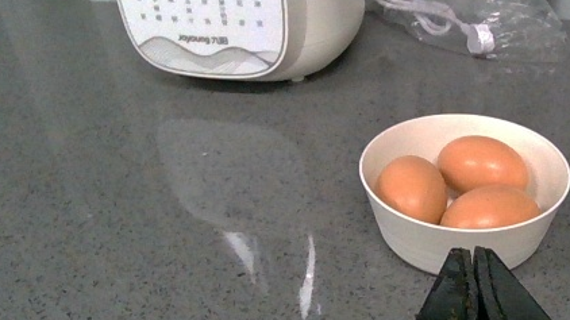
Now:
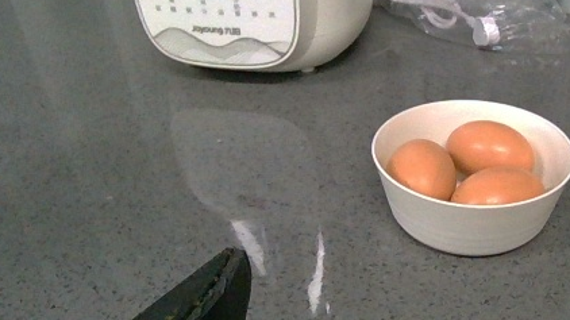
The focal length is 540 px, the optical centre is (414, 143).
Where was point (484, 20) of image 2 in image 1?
[478, 28]
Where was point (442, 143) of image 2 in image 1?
[432, 160]
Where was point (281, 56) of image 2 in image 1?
[270, 65]
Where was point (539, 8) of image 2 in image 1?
[534, 16]
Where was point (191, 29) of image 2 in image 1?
[177, 38]
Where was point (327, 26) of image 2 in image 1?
[317, 35]
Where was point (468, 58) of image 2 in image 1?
[462, 66]
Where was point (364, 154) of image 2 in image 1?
[353, 169]
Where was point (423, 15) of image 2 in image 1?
[416, 22]
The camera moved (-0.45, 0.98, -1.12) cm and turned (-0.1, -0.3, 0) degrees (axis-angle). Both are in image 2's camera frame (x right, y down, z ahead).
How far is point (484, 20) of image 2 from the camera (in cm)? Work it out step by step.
Match in image 1: (478, 28)
Lens distortion: small
With the camera's turn undone = (478, 28) rotated by (0.1, 0.3, 0) degrees = (481, 27)
Disparity in y = 27 - 20 = 7 px, too small to triangulate
Estimated depth: about 57.9 cm
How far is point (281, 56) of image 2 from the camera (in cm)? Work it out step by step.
Match in image 1: (270, 65)
Lens distortion: small
With the camera's turn undone = (270, 65) rotated by (0.1, 0.3, 0) degrees = (273, 64)
Disparity in x = 273 - 281 = -8 px, too small to triangulate
Estimated depth: about 47.0 cm
